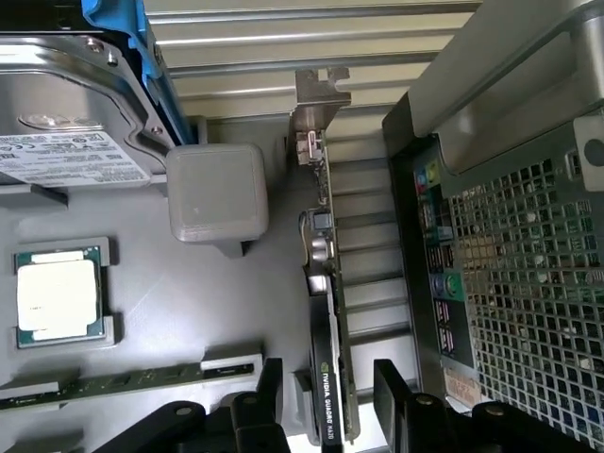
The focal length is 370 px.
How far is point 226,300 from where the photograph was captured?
9.37 inches

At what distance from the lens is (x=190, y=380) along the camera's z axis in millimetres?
211

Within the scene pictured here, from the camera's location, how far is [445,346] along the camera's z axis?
23.4 centimetres

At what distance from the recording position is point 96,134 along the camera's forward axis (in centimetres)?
14.6

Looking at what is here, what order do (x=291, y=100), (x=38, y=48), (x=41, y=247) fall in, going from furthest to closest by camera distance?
(x=291, y=100), (x=41, y=247), (x=38, y=48)

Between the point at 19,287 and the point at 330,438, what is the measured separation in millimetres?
188

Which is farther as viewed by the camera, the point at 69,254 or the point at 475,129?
the point at 69,254

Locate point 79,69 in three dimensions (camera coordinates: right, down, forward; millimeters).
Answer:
(-64, -47, 107)

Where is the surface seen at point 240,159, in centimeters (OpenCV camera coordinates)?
(-1.8, -2.1, 10.8)

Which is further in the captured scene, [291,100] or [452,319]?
[291,100]

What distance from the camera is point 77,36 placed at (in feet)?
0.317

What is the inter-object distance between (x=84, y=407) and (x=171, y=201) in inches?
7.06

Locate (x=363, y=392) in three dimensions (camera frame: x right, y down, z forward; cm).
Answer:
(4.3, 11.0, 25.3)

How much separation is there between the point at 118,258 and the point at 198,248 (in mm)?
49

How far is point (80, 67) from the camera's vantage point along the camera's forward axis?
4.19 inches

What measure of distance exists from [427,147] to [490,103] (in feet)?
0.182

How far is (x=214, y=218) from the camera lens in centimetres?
10.5

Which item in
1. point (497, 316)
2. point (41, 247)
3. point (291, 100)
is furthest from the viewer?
point (291, 100)

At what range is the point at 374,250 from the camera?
0.262 meters

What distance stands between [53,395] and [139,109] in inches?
6.55

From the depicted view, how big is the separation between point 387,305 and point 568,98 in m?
0.168

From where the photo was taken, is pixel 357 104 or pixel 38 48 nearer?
pixel 38 48

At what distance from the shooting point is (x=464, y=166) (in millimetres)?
197
